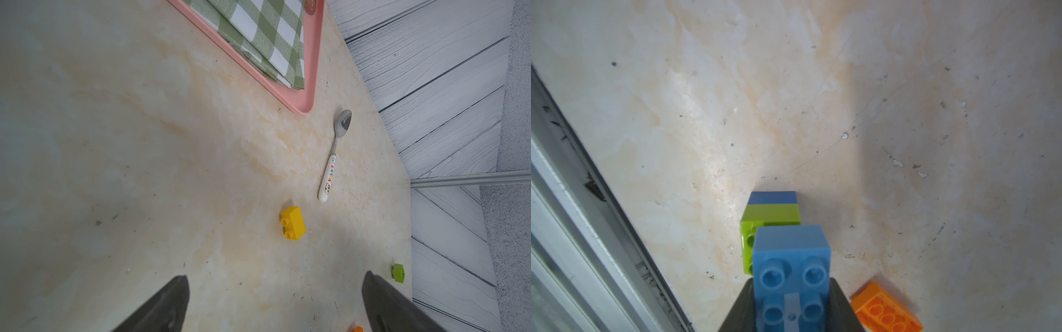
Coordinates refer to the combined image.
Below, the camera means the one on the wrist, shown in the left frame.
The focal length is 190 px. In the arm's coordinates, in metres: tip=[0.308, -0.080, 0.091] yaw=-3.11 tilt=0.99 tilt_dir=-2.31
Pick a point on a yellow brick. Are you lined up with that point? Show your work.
Yellow brick: at (294, 223)
Spot straight below the gripper: (200, 256)
Error right in the picture: about 0.102 m
Error up in the picture: about 0.020 m
Picture right, in the arm's axes = (cos(yaw), sin(yaw)) = (cos(-3.11), sin(-3.11)) = (-1.000, -0.032)
Picture up, in the arm's axes = (-sin(yaw), cos(yaw)) = (0.032, -1.000)
Move = error right * picture right + error up * picture up = 0.102 * (-1.000, -0.032) + 0.020 * (0.032, -1.000) = (-0.101, -0.023) m
Target = tip + move = (0.308, -0.080) + (-0.101, -0.023) = (0.207, -0.103) m
Distance to move = sqrt((-0.101)^2 + (-0.023)^2) = 0.104 m
Lined up (within 0.02 m)? 0.104 >= 0.02, so no
